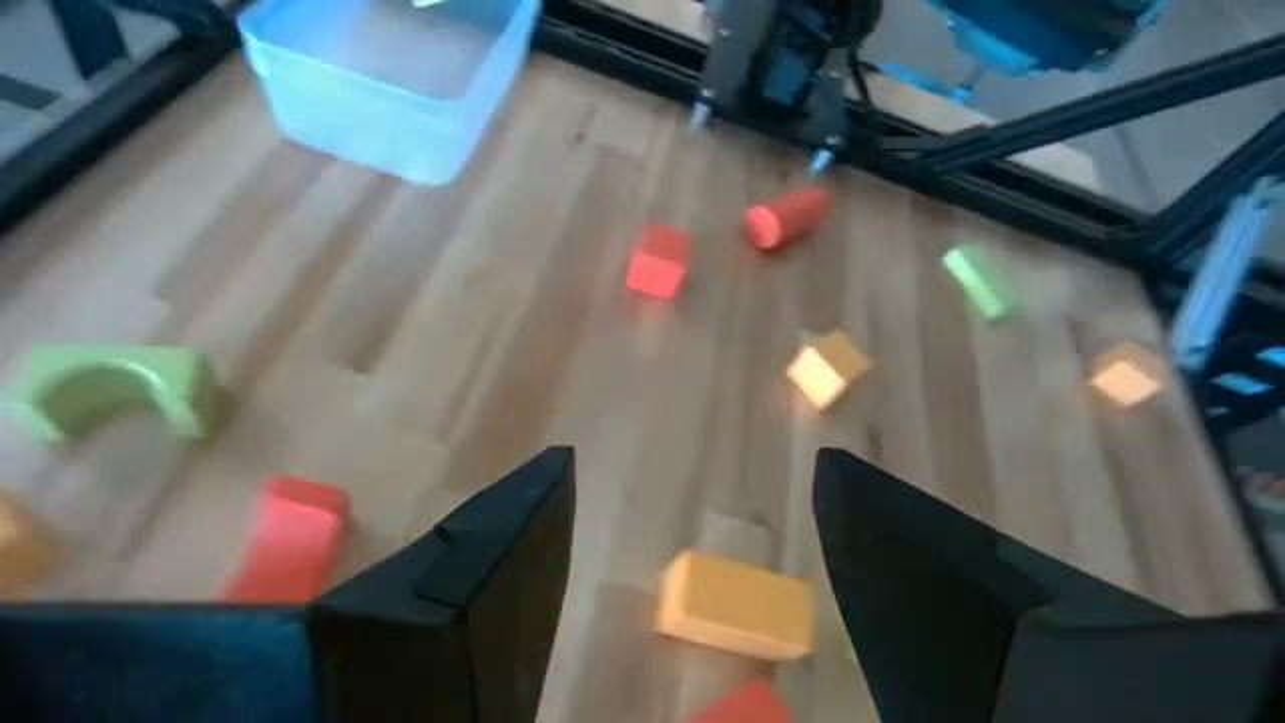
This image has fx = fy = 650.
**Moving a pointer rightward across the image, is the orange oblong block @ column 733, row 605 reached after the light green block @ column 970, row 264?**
No.

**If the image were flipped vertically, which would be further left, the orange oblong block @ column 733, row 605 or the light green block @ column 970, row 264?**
The orange oblong block.

